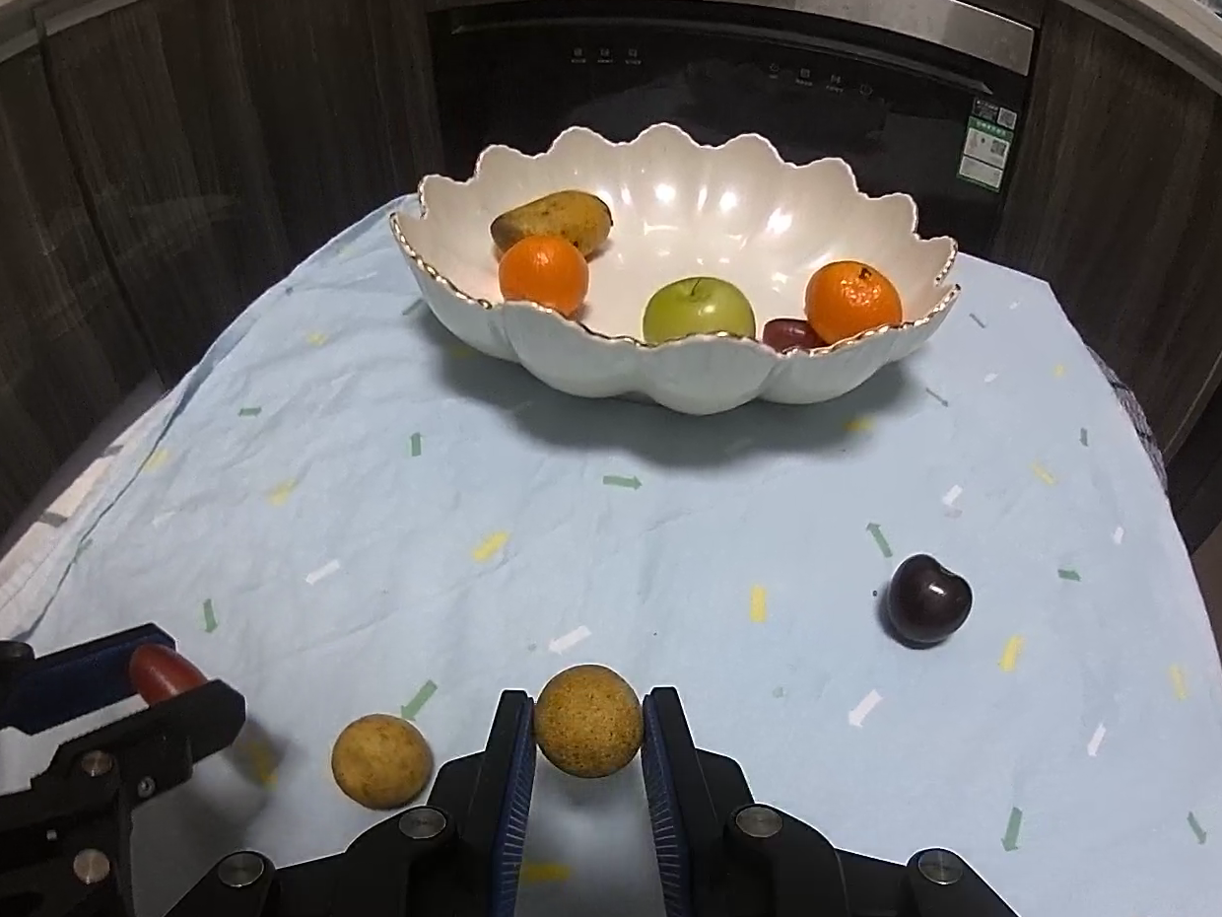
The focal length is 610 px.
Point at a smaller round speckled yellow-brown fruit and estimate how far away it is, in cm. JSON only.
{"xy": [585, 712], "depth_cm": 11.1}
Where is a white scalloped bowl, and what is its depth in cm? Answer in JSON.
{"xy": [750, 218], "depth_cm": 34.5}
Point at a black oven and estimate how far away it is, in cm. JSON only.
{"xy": [898, 80], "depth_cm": 35.7}
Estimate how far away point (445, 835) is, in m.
0.08
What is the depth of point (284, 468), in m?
0.24
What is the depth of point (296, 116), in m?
0.42
